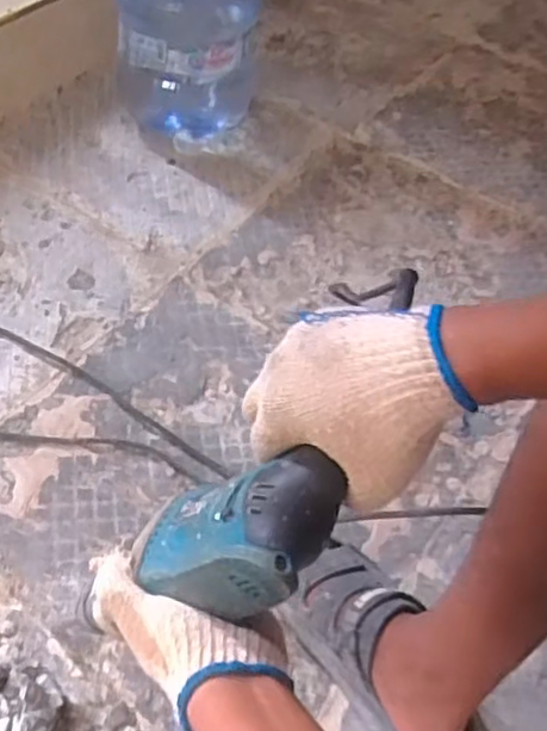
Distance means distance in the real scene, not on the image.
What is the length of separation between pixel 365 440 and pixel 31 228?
2.954 ft

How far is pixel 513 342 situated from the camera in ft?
1.314

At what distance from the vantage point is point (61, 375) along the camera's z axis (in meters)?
0.977

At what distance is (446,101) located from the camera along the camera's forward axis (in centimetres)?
158.3

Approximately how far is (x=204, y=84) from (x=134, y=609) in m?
0.999

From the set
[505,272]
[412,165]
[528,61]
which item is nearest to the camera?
[505,272]

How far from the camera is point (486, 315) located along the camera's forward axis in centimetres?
41.5

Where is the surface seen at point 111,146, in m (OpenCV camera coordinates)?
(-0.291, -0.392, 1.300)

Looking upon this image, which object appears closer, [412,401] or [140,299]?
[412,401]

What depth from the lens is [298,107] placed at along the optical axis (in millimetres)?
1467

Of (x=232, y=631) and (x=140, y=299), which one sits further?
(x=140, y=299)

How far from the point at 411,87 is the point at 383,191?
0.378 m

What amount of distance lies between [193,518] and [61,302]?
2.169 ft

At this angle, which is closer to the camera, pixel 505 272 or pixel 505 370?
pixel 505 370

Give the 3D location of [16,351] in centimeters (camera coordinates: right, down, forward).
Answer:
(-35.3, -2.1, 99.1)

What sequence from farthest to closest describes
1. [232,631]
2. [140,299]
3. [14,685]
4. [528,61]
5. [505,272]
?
1. [528,61]
2. [505,272]
3. [140,299]
4. [14,685]
5. [232,631]

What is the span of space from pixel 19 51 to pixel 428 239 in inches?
30.64

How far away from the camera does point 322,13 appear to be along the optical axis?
5.729 feet

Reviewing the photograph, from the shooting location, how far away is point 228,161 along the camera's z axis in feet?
4.354

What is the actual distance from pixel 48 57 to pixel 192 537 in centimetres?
113.6

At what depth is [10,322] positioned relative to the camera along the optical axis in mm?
1020

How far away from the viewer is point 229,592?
1.443 ft

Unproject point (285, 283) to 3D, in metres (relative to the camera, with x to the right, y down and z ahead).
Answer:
(0.014, -0.127, 1.149)
